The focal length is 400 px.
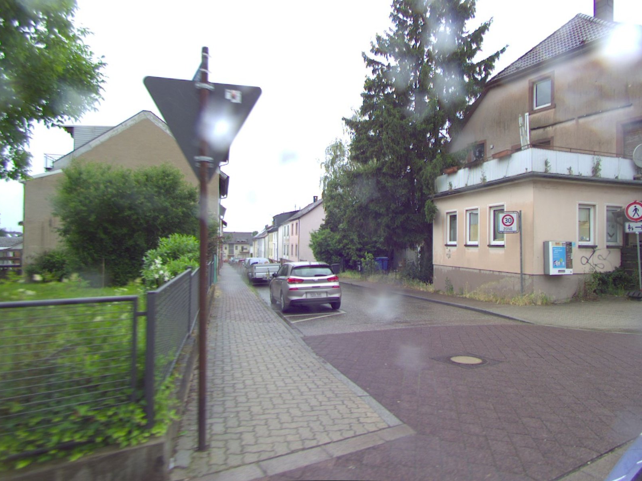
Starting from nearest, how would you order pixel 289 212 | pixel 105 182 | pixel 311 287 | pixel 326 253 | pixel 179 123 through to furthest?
pixel 179 123 < pixel 311 287 < pixel 105 182 < pixel 326 253 < pixel 289 212

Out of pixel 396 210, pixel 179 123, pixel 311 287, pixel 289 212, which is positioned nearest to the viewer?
pixel 179 123

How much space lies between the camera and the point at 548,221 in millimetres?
12485

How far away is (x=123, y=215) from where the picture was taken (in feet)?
53.6

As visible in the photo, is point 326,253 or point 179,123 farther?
point 326,253

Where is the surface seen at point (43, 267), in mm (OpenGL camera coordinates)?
(-16044, -1529, -23686)

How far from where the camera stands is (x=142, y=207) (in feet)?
54.0

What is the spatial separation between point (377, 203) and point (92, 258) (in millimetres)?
12748

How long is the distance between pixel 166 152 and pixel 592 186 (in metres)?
23.3

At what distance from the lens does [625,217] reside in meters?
13.7

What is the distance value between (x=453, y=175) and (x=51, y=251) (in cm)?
2301

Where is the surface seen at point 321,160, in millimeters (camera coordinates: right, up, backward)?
(85, 7630, -39347)

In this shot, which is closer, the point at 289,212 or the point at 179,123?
the point at 179,123

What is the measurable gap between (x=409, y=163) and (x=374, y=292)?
21.5 feet

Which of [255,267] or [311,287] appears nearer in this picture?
[311,287]

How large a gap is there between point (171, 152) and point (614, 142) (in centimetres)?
2381

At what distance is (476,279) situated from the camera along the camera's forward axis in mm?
15248

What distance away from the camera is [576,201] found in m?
12.9

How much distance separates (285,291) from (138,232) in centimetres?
850

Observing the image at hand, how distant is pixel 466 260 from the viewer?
52.0 ft

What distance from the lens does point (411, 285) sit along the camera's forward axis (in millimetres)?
20143

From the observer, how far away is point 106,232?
55.2 feet

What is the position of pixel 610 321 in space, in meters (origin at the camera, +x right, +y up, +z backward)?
(6.95, -1.86, -9.34)
